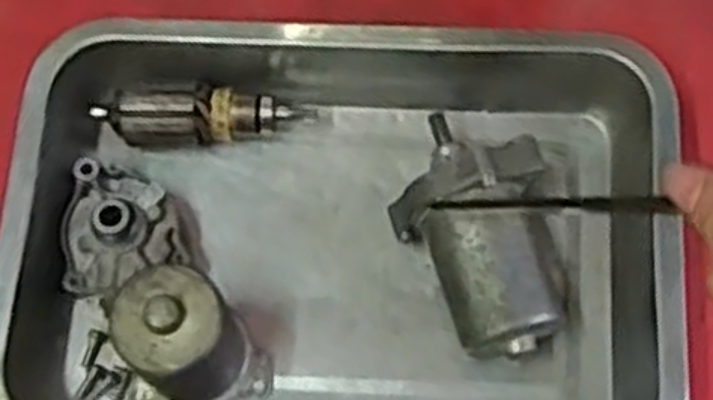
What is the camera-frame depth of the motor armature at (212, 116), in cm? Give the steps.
Edges: (111, 129), (309, 111)
True size across the line of sight ~ 10.0 cm
Size in pixels = sqrt((309 - 111)**2 + (129 - 111)**2) = 199 px
Focal length ~ 1070 px
Distance from the camera = focal length * true size / size in pixels = 1070 * 10.0 / 199 = 53.8 cm
